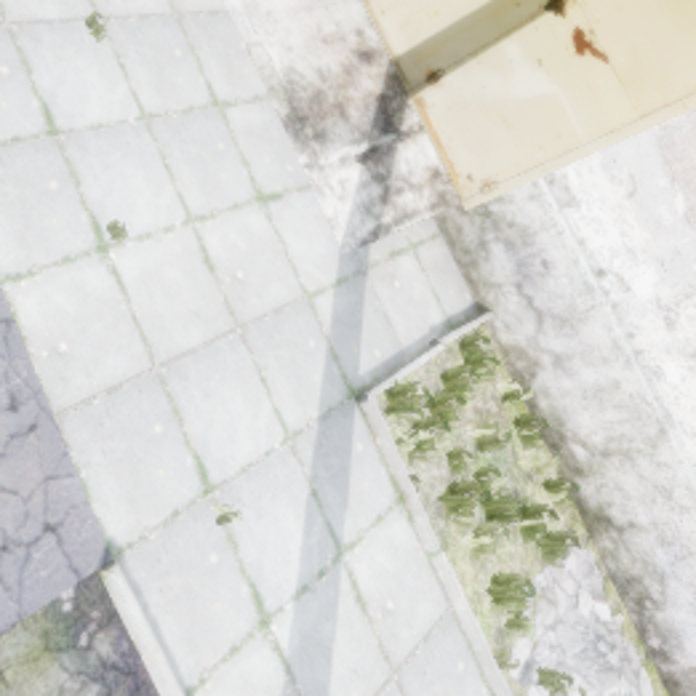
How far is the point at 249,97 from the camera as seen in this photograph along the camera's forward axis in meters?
8.23

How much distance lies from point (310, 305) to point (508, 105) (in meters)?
3.21

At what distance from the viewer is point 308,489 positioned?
7.38 meters

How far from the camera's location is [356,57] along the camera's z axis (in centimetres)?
937

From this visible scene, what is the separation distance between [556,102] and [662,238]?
65.9 inches

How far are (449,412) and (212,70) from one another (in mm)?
4021

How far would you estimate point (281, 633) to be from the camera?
22.2 feet

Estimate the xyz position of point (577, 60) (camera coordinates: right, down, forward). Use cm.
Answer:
(224, -291, 869)

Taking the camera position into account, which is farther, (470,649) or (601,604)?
(601,604)

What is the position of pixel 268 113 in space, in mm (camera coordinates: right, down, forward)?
(-816, -2388, 8382)

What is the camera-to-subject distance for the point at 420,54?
9.50 metres

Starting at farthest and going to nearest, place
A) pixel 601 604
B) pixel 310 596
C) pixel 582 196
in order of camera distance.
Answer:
pixel 601 604 > pixel 582 196 > pixel 310 596

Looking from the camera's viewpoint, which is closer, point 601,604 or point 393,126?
point 393,126

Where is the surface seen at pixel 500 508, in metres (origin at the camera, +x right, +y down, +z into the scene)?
(1.37, 1.46, 9.09)

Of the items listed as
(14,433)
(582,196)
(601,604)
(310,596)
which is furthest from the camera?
(601,604)

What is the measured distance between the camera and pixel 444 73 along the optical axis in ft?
31.0

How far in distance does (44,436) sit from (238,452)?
174cm

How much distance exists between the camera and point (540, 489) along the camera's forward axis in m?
10.1

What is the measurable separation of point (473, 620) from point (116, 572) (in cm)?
377

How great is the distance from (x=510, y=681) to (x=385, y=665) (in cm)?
169

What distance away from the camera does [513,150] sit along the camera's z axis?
30.7 ft

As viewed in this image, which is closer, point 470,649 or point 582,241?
point 470,649

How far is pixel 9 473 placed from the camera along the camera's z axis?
536 cm
